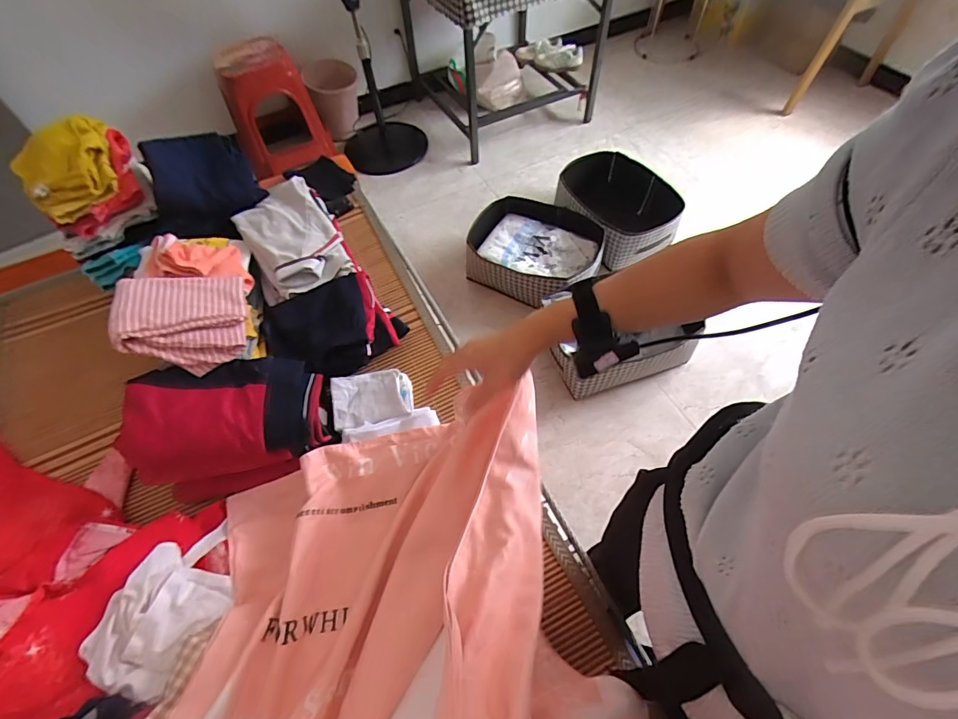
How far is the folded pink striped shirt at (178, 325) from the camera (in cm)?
79.5
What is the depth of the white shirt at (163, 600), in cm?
67.2
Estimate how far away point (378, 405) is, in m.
0.833
